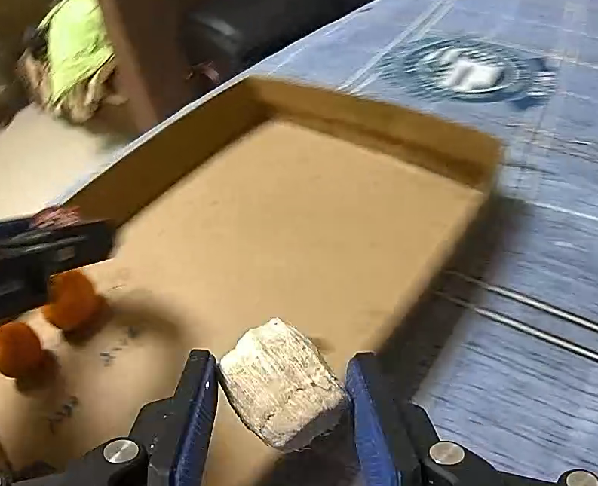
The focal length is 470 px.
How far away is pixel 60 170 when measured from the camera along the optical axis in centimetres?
196.0

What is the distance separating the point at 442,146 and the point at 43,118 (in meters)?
2.863

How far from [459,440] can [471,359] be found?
38 millimetres

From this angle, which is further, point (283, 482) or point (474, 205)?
point (474, 205)

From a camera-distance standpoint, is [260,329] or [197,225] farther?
[197,225]

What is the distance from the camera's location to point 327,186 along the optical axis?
28.5 centimetres

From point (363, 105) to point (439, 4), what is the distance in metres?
0.294

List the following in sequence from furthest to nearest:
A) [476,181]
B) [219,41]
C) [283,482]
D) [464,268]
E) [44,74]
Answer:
[44,74], [219,41], [476,181], [464,268], [283,482]

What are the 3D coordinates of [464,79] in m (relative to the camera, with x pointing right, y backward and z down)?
(0.140, -0.355, -0.137)

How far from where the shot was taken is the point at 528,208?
0.245 m

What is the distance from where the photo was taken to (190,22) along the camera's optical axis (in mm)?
1368

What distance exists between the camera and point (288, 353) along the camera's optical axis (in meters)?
0.112

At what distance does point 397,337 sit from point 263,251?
8.9cm

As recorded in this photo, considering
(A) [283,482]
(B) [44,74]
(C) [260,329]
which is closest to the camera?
(C) [260,329]

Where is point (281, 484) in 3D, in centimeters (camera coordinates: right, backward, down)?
(-0.6, -16.8, 9.7)

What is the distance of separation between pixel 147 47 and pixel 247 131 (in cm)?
126.8

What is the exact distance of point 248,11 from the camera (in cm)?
132.7

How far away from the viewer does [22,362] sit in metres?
0.207

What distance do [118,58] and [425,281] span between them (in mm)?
1578

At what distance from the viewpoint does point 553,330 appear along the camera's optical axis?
191mm

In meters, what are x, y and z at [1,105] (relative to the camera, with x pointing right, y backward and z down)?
(-2.077, -2.660, -0.970)

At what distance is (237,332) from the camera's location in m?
0.220

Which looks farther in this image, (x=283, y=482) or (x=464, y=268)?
(x=464, y=268)
